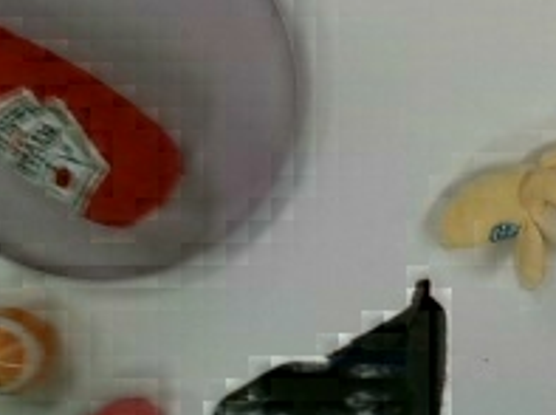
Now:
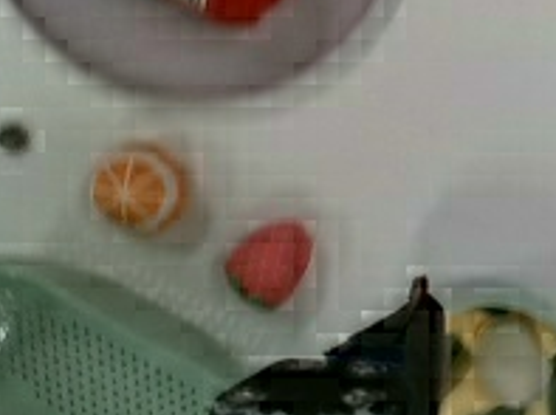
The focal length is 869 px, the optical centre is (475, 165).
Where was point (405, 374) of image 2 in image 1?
on the gripper
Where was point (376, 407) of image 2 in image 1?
on the gripper
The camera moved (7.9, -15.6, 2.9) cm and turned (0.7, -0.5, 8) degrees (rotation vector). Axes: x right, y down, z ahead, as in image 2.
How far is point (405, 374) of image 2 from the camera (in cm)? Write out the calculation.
Match in image 1: it moves with the camera, so can't triangulate
Depth by eye ≈ 12.1 cm
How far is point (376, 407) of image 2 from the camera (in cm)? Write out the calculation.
Match in image 1: it moves with the camera, so can't triangulate
Depth by eye ≈ 11.2 cm
